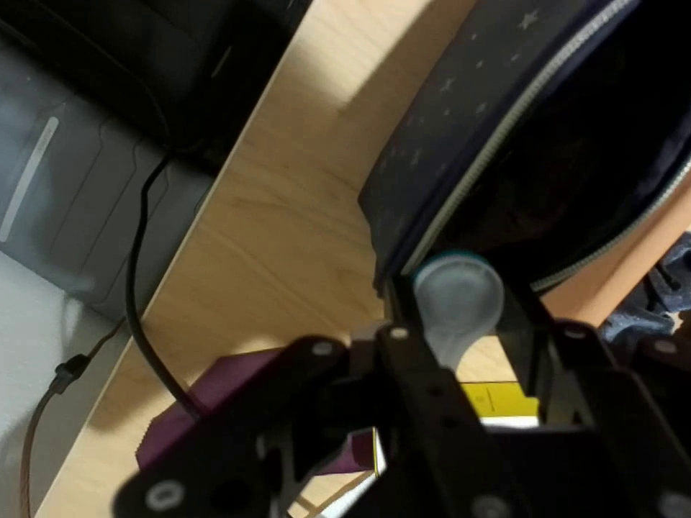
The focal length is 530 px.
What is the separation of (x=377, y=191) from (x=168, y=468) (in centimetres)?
17.2

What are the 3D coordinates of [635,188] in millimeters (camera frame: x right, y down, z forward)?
(94, -23, 169)

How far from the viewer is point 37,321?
3.044 feet

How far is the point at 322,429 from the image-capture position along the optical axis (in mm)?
119

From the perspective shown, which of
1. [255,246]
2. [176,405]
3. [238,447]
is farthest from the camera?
[176,405]

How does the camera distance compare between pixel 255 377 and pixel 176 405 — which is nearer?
pixel 255 377

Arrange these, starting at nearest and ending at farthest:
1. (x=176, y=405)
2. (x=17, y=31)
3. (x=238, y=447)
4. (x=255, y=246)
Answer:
(x=238, y=447)
(x=255, y=246)
(x=176, y=405)
(x=17, y=31)

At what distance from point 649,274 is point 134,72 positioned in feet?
2.516

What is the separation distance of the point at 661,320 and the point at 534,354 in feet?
0.525

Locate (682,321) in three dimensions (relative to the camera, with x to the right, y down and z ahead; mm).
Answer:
(184, 34, 281)

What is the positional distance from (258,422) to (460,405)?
3.6cm

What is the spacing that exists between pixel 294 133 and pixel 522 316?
6.62 inches

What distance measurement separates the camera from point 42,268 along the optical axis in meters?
0.960

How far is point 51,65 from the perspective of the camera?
33.32 inches

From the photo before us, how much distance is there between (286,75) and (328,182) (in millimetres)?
56

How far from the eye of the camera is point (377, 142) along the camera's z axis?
0.879ft

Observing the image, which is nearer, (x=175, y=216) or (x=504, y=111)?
(x=504, y=111)

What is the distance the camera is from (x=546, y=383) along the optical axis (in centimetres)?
12.9

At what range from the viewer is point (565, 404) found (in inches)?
4.34

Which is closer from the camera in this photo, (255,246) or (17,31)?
(255,246)

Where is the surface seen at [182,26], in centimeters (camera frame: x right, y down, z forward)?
(-23.4, -33.6, 77.0)

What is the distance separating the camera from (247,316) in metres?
0.313

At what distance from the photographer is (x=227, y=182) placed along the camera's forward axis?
0.283 metres
